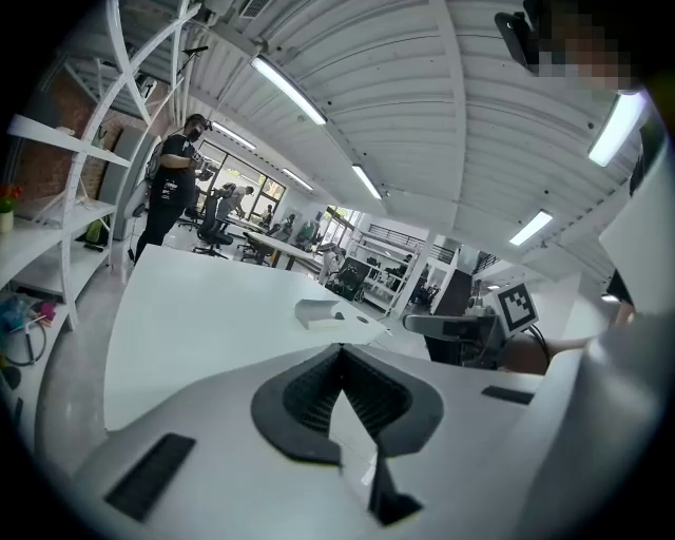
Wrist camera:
### I want the one farther from the camera, the case at <315, 311> or the surface at <348, 308>.
The surface at <348, 308>.

### Estimate the real-world distance between the case at <315, 311> and the surface at <243, 249>.
Roughly 4.23 m.

### If you stretched a string from the surface at <426, 251> straight to the surface at <324, 142>, how long would it be?
Roughly 3.66 m.

### Is distance camera to the surface at <324, 142> smaller than 1.2 m?
No.

### Is the surface at <426, 251> located more distant from the camera compared to the surface at <317, 212>?
No.

### The surface at <389, 343> is how far from the surface at <331, 177>?
Roughly 4.32 m.

### Report the depth value at the surface at <243, 249>.
Roughly 3.88 m.

### Please give distance of the surface at <348, 308> from the surface at <317, 212>.
Roughly 5.07 m.

